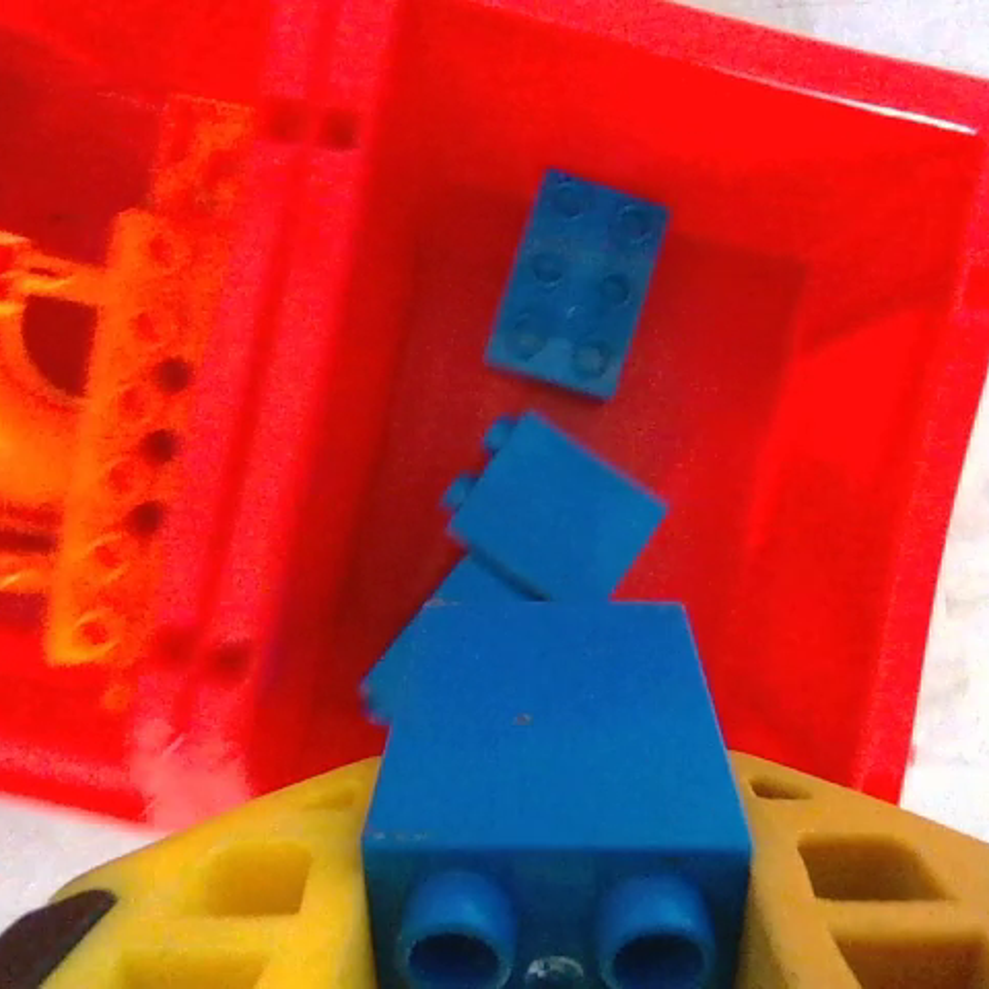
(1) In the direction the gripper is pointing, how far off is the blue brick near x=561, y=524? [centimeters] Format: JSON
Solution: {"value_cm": 8.8}
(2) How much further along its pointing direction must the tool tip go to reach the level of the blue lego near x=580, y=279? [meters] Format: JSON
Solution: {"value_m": 0.123}
